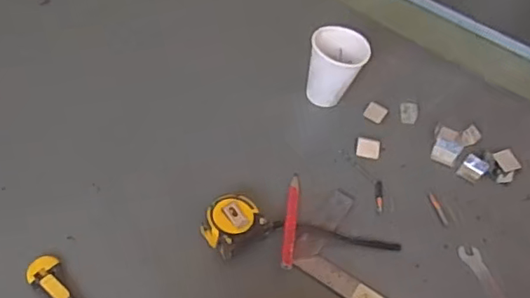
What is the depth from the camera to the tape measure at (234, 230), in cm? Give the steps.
Edge pixels: (206, 242), (258, 206)
Real size across the line of sight ≈ 7.3 cm
Size in the image = √((258 - 206)² + (242 - 206)²) = 63 px
Focal length ≈ 540 px
Distance from the camera = focal length × real size / size in the image = 540 × 7.3 / 63 = 62.6 cm
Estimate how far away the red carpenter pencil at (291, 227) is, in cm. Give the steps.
Edge pixels: (295, 175), (286, 268)
Real size across the line of sight ≈ 11.2 cm
Size in the image = √((295 - 286)² + (268 - 175)²) = 93 px
Distance from the camera = focal length × real size / size in the image = 540 × 11.2 / 93 = 65.0 cm
